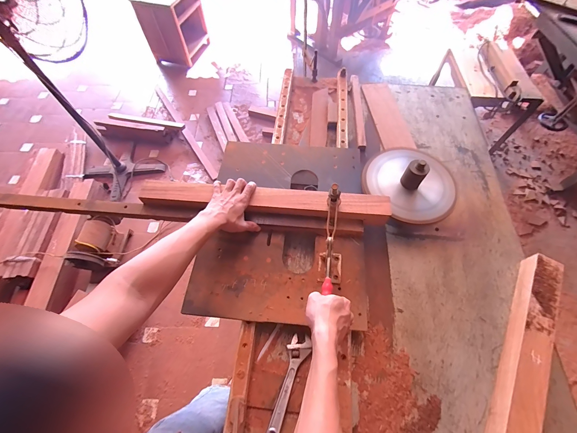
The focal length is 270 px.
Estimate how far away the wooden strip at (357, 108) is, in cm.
92.9
